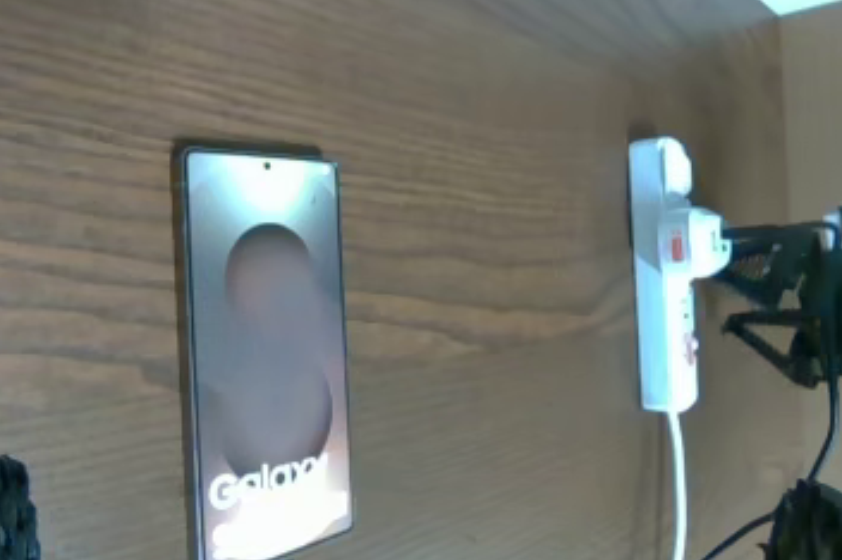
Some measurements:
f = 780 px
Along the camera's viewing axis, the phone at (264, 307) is 12.2 in out.
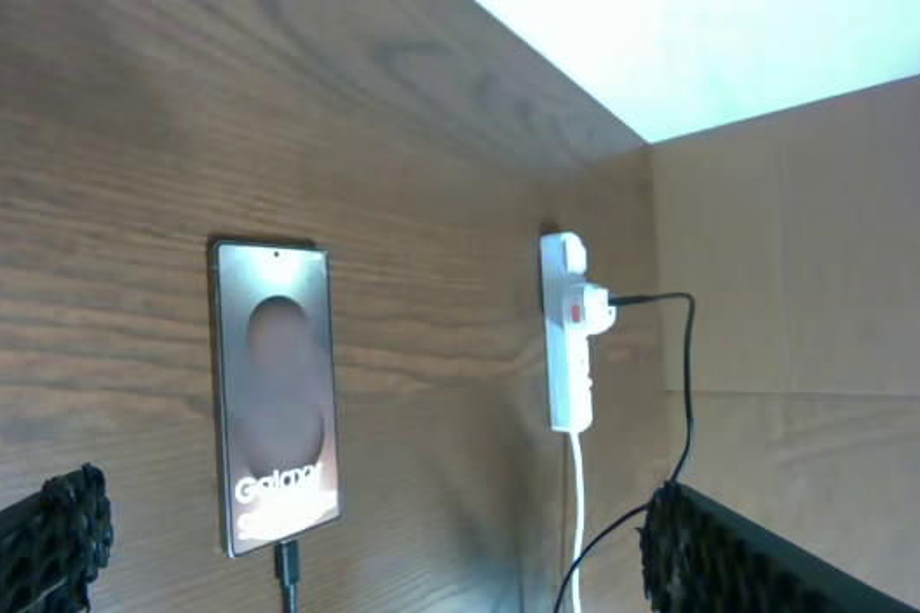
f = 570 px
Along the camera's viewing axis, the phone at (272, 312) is 12.2 in out.
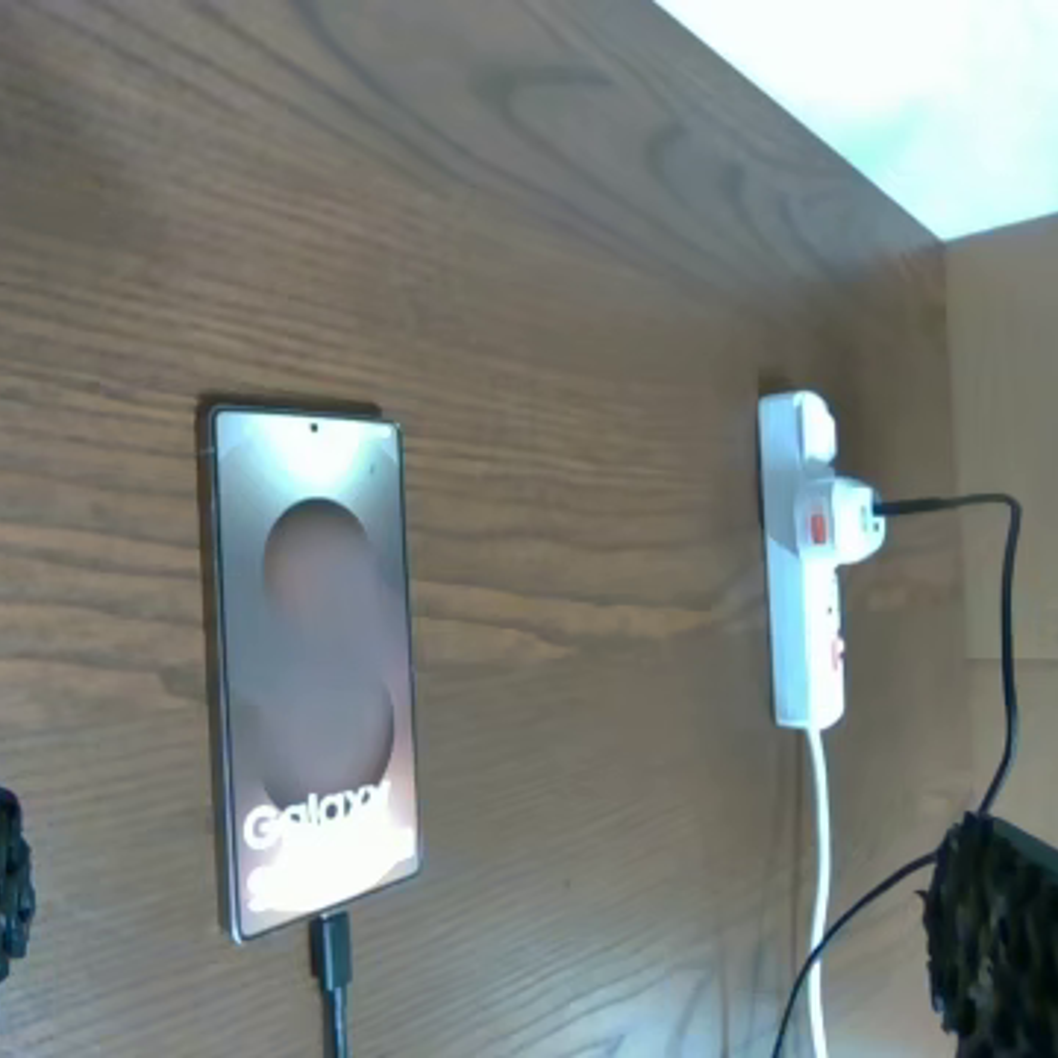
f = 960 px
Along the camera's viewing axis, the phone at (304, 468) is 12.2 in out.
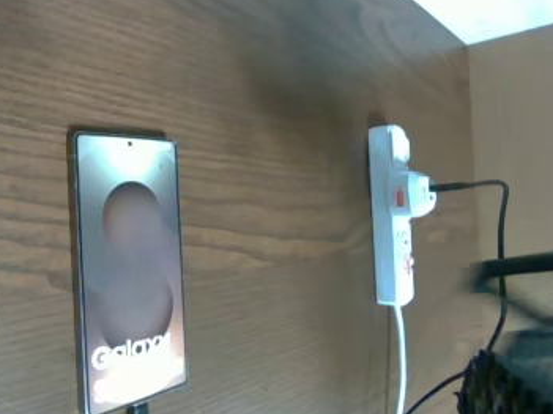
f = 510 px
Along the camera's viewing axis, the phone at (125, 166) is 12.2 in out.
